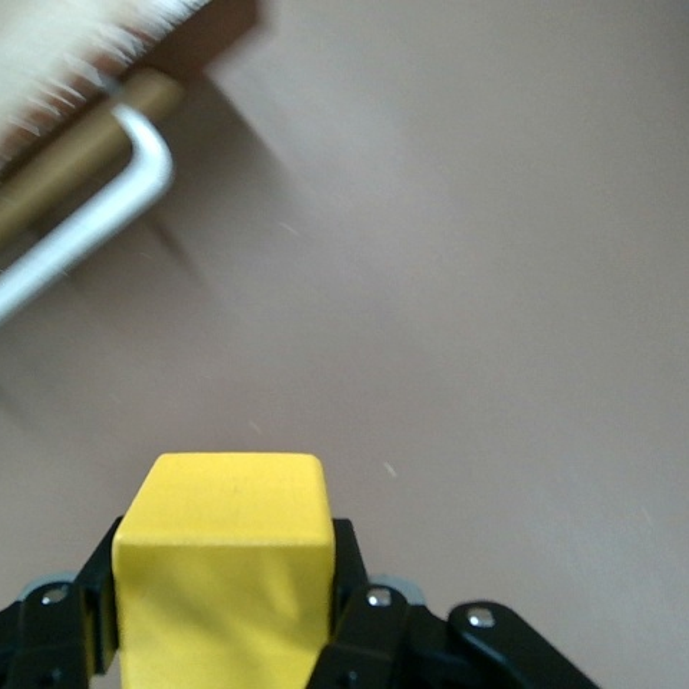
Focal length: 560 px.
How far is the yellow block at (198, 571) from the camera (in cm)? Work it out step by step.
Actual size ≈ 4.9 cm
Edge pixels: (115, 571), (332, 571)
Apparent size = 332 − 115 = 217 px
Depth = focal length × actual size / apparent size = 560 × 4.9 / 217 = 12.6 cm
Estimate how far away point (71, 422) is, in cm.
40.6
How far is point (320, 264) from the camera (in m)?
0.396
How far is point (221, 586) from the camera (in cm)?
12.5
